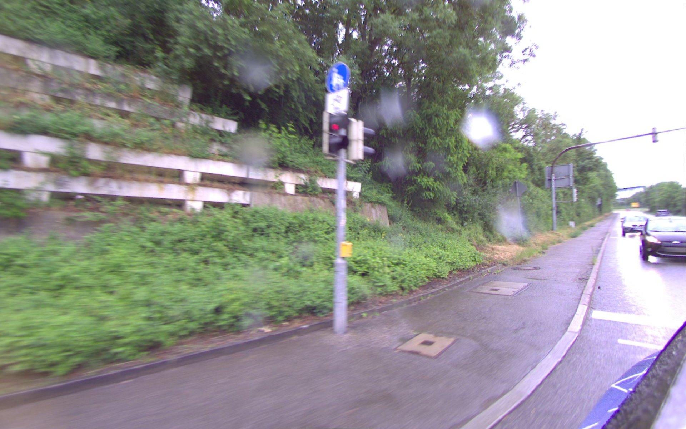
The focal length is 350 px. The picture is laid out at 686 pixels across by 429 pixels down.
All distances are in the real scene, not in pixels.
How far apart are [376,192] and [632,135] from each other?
1982 cm

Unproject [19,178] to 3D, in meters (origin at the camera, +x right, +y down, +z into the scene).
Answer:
(-4.82, -0.47, 5.36)

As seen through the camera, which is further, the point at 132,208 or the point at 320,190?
the point at 320,190

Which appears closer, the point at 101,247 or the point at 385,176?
the point at 101,247

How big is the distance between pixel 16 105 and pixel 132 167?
73.2 inches

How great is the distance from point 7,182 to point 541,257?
14113 mm

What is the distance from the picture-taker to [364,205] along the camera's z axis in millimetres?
10279

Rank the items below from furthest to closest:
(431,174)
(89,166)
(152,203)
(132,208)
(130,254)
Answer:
(431,174)
(152,203)
(132,208)
(89,166)
(130,254)

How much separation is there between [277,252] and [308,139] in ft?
21.1

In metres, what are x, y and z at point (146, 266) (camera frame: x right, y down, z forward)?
(-2.75, 0.78, 5.08)

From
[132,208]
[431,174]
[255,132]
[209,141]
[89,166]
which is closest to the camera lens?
[89,166]

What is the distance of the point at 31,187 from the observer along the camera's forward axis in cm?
543

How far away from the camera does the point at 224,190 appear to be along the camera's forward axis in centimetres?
741

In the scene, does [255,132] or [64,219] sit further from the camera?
[255,132]

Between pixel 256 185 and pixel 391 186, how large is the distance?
303 inches

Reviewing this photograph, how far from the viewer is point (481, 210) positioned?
1438 centimetres

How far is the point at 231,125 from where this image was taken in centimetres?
837

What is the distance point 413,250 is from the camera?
8.86 meters

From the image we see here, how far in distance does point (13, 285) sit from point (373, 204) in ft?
26.7

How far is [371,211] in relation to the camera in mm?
10545

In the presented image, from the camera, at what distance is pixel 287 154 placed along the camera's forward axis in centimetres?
866

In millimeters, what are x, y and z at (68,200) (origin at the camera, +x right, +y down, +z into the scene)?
(-4556, -164, 5989)

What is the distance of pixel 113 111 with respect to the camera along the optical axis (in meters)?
6.91
